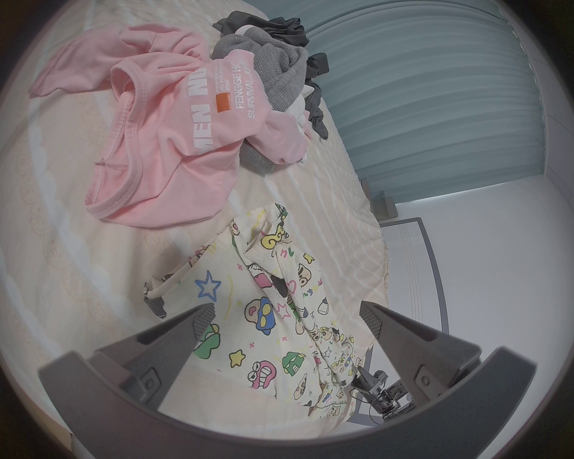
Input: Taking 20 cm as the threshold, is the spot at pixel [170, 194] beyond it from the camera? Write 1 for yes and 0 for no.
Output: 0
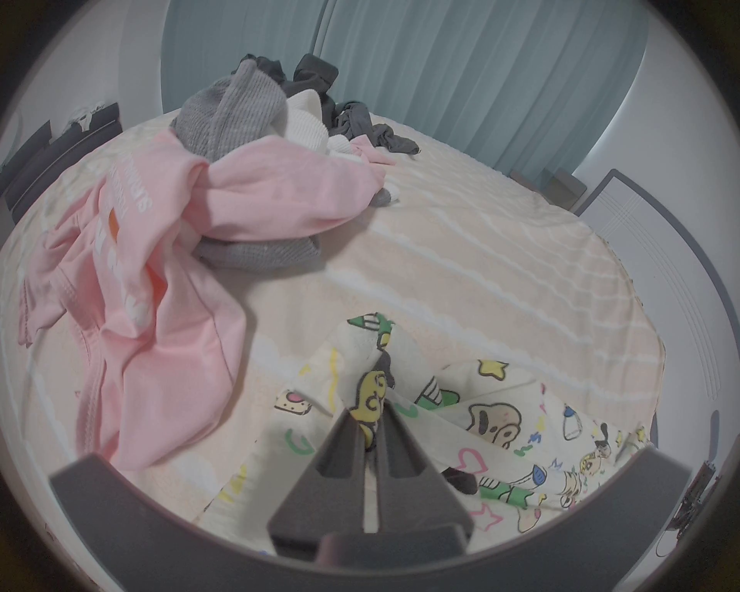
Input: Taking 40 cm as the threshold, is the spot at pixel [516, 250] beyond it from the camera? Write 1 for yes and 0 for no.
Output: 0
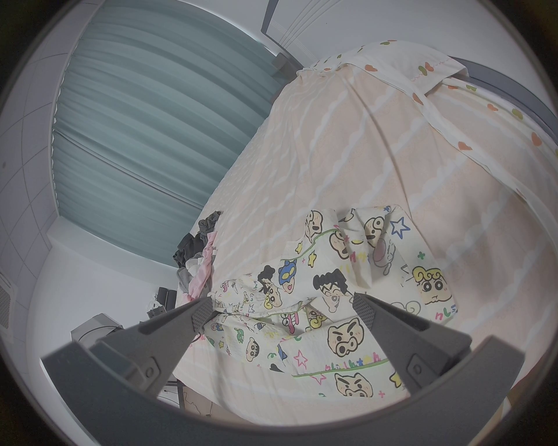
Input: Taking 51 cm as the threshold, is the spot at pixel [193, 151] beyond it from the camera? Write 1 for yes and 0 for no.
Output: 1
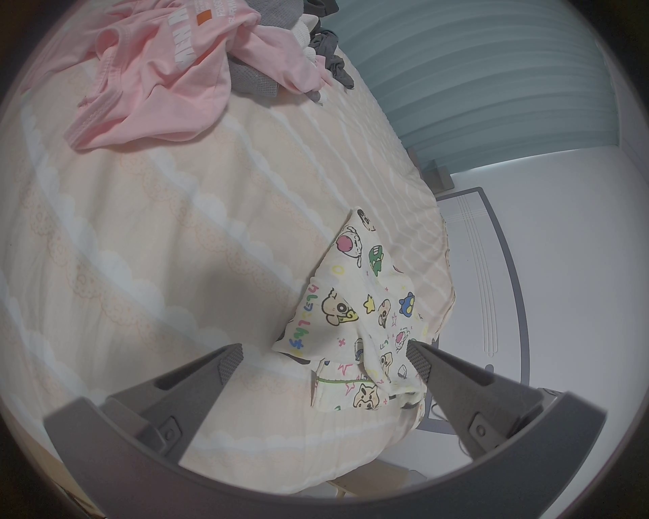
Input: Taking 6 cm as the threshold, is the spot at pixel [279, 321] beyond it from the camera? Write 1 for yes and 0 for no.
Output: 1
